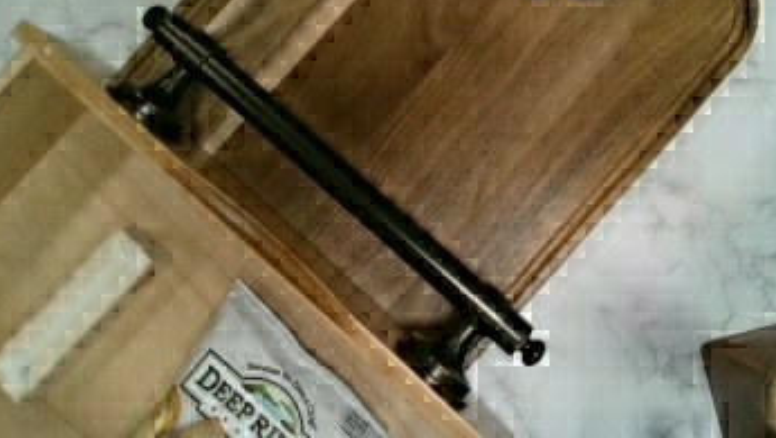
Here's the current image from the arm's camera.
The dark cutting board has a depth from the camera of 18.3 inches.
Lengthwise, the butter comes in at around 4.6 inches.
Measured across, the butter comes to 1.1 inches.
